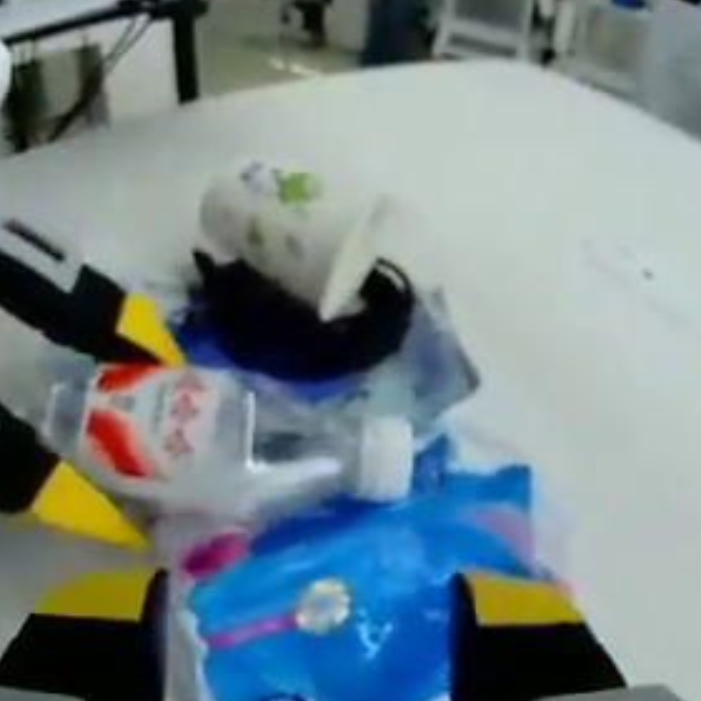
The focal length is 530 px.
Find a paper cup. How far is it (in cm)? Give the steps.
Pixel: (301, 226)
Edges: (262, 271), (327, 176)
Apparent size = √((327 − 262)² + (271 − 176)²) = 115 px
True size ≈ 5.6 cm
Distance = focal length × true size / apparent size = 530 × 5.6 / 115 = 25.8 cm
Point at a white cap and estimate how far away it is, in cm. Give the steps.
Pixel: (384, 471)
Edges: (380, 502), (390, 417)
Apparent size = √((390 − 380)² + (502 − 417)²) = 86 px
True size ≈ 2.9 cm
Distance = focal length × true size / apparent size = 530 × 2.9 / 86 = 17.9 cm
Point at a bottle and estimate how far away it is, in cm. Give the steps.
Pixel: (171, 439)
Edges: (214, 518), (231, 373)
Apparent size = √((231 − 214)² + (518 − 373)²) = 146 px
True size ≈ 5.0 cm
Distance = focal length × true size / apparent size = 530 × 5.0 / 146 = 18.2 cm
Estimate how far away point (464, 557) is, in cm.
15.9
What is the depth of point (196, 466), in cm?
16.7
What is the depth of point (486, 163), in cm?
46.8
